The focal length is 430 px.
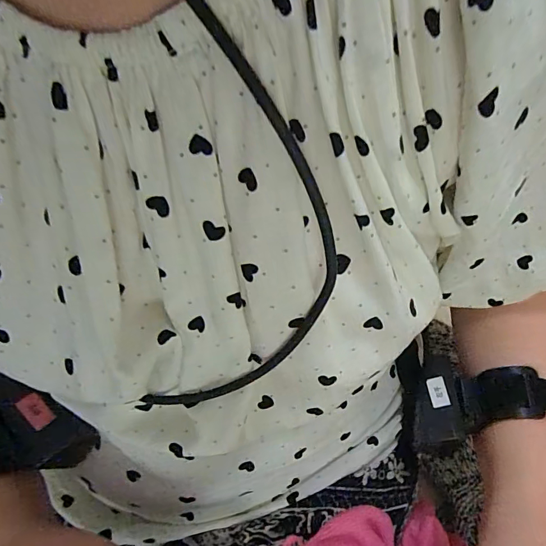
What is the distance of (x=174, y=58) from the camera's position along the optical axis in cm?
16.5

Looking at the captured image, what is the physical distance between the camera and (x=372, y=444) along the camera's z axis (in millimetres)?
316

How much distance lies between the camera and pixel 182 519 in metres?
0.295

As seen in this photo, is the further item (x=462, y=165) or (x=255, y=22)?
(x=462, y=165)

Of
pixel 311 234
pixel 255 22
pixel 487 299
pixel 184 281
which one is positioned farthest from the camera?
pixel 487 299

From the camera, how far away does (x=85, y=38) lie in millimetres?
165

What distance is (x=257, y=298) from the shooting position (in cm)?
19.9

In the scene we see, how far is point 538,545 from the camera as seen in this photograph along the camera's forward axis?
0.208 meters

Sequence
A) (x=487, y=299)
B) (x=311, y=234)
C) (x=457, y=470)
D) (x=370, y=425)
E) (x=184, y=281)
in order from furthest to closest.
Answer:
(x=457, y=470), (x=370, y=425), (x=487, y=299), (x=184, y=281), (x=311, y=234)

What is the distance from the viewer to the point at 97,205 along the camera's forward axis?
184 mm

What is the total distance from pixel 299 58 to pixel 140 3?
0.182 feet

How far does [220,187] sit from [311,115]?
0.150 ft

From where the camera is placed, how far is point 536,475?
23.0cm

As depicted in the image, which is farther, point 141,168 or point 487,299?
point 487,299

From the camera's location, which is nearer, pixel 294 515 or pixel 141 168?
pixel 141 168

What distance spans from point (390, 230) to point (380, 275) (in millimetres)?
22

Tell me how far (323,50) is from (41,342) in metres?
0.189

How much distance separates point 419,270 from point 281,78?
111 millimetres

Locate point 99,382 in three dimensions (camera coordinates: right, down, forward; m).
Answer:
(-0.085, 0.056, 0.221)

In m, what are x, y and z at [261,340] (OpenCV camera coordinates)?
(-0.005, 0.035, 0.216)

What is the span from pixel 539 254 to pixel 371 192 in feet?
0.459

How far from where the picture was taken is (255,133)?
170 millimetres

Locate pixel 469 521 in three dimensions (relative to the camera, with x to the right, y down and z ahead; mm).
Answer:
(183, 231, 358)
